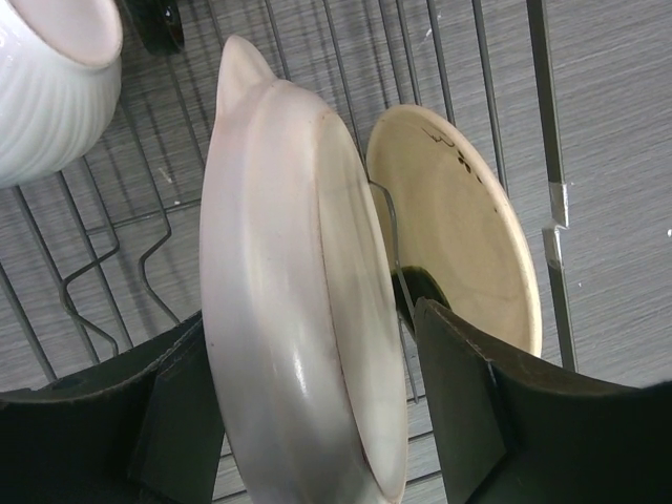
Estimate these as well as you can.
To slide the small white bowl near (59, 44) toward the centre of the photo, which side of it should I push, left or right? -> left
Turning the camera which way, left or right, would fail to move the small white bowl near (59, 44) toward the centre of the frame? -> right
